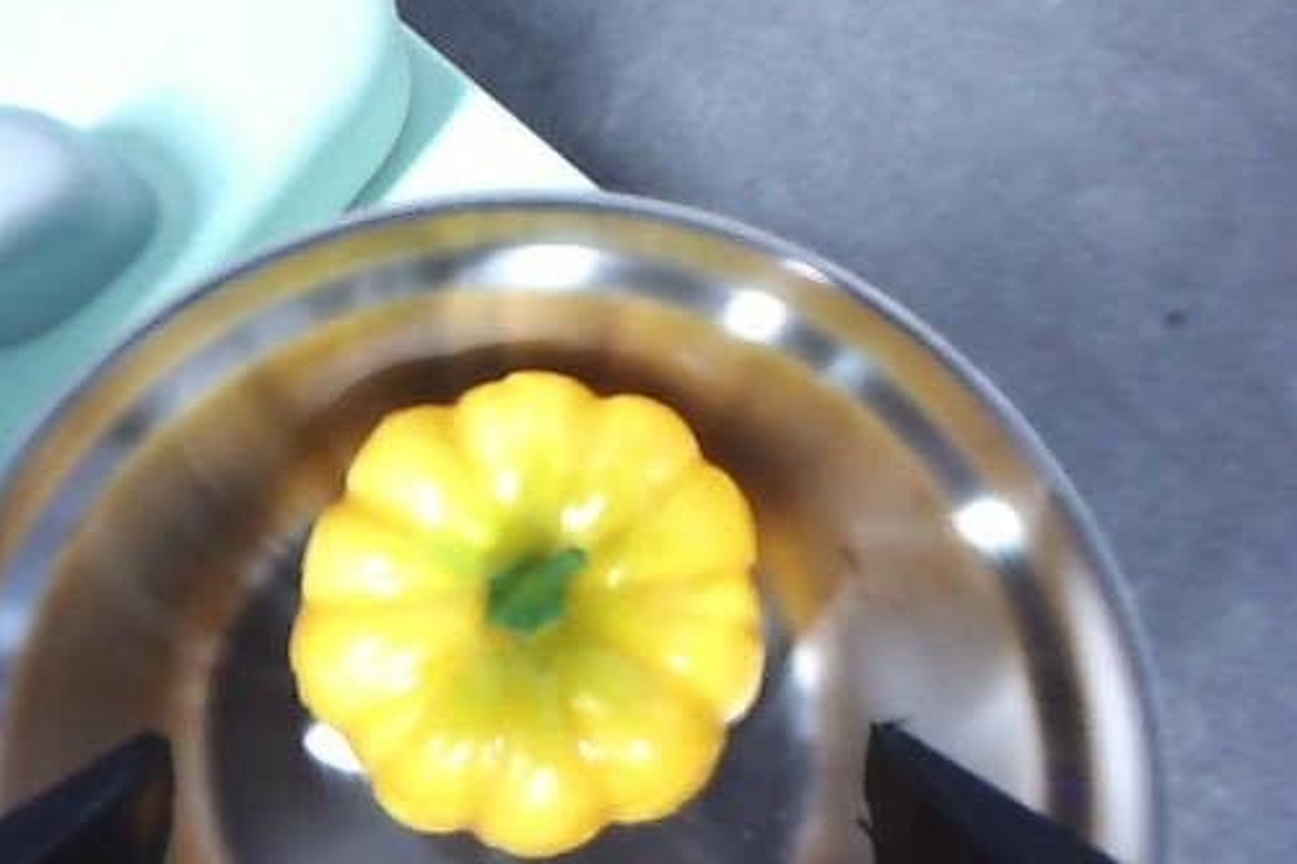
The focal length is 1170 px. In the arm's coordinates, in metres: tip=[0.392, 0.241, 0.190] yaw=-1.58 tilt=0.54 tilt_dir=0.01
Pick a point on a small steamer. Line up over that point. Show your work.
Small steamer: at (963, 543)
Where the gripper would land: (523, 742)
Gap right in the image ≈ 0.057 m
Gap up in the image ≈ 0.028 m
Image right, in the arm's axes = (cos(yaw), sin(yaw)) = (cos(-1.58), sin(-1.58)) = (-0.009, -1.000)
Image up, in the arm's axes = (-sin(yaw), cos(yaw)) = (1.000, -0.009)
Move = gap right × image right + gap up × image up = 0.057 × (-0.009, -1.000) + 0.028 × (1.000, -0.009) = (0.027, -0.057) m
Target = tip + move = (0.392, 0.241) + (0.027, -0.057) = (0.419, 0.184) m
Length of the move = √(0.027² + (-0.057)²) = 0.063 m
Lined up before the move (within 0.02 m)? 0.063 ≥ 0.02, so no
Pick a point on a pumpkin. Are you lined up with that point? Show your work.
Pumpkin: at (527, 611)
Where the gripper would land: (523, 742)
Gap right in the image ≈ 0.001 m
Gap up in the image ≈ 0.019 m
Image right, in the arm's axes = (cos(yaw), sin(yaw)) = (cos(-1.58), sin(-1.58)) = (-0.009, -1.000)
Image up, in the arm's axes = (-sin(yaw), cos(yaw)) = (1.000, -0.009)
Move = gap right × image right + gap up × image up = 0.001 × (-0.009, -1.000) + 0.019 × (1.000, -0.009) = (0.019, -0.001) m
Target = tip + move = (0.392, 0.241) + (0.019, -0.001) = (0.411, 0.240) m
Length of the move = √(0.019² + (-0.001)²) = 0.019 m
Lined up (within 0.02 m)? 0.019 < 0.02, so yes
